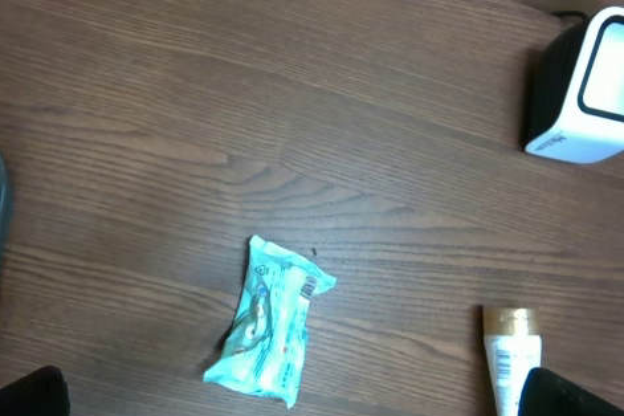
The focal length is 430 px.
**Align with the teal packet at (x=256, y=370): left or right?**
left

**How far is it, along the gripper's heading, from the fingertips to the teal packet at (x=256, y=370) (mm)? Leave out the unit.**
195

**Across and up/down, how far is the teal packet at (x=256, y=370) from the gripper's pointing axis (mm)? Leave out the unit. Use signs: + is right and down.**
(-25, 176)

